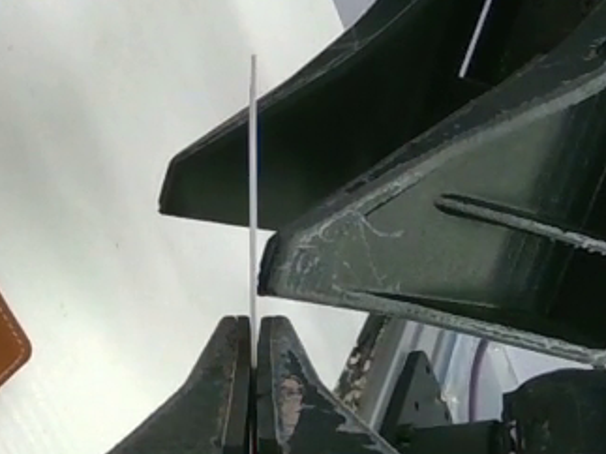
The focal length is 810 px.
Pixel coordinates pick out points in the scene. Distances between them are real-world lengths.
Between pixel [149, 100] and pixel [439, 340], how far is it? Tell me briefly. 339 millimetres
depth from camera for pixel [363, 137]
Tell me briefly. It's roughly 199 millimetres from the lens.
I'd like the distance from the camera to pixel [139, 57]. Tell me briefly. Somewhere near 364 millimetres.
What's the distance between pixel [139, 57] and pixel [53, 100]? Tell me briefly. Roughly 69 millimetres in a straight line.
